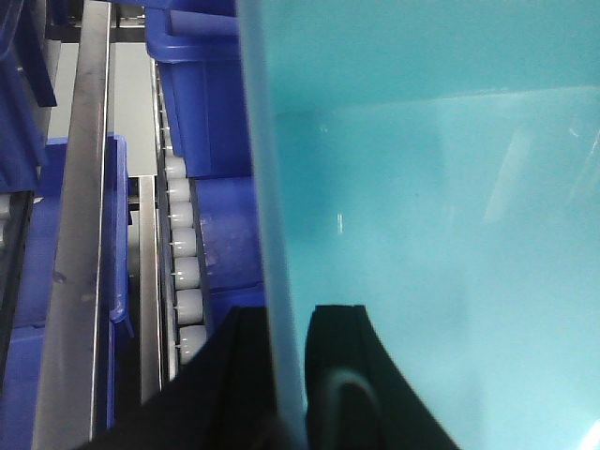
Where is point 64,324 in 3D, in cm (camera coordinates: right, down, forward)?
(-17.2, 9.2, 35.8)

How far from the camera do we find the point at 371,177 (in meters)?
0.226

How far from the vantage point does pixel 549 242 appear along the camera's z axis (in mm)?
216

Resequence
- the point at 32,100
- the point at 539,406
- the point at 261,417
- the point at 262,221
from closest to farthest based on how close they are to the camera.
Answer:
1. the point at 261,417
2. the point at 262,221
3. the point at 539,406
4. the point at 32,100

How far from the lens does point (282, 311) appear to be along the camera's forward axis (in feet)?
0.297

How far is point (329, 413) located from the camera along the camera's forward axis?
77 mm

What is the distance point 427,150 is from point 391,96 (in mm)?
32

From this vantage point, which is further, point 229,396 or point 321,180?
point 321,180

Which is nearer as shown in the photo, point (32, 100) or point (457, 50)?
point (457, 50)

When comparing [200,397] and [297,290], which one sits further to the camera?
[297,290]

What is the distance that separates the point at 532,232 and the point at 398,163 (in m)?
0.069

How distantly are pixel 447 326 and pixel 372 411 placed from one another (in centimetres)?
14.4

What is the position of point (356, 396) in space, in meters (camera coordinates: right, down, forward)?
(0.012, 0.033, 0.080)

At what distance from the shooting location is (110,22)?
63.9 centimetres

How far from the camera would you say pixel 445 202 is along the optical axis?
0.726ft

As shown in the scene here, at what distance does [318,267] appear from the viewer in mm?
211

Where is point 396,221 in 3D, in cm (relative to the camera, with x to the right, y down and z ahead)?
(5.1, 0.8, 21.9)

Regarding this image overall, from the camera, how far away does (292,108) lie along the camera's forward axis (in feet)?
0.774

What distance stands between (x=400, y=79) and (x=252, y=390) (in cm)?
17.7

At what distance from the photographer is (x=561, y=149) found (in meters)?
0.232

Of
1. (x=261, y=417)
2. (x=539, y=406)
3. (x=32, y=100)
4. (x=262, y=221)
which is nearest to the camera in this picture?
(x=261, y=417)

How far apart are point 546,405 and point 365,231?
104 millimetres

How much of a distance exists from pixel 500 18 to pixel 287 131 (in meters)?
0.107
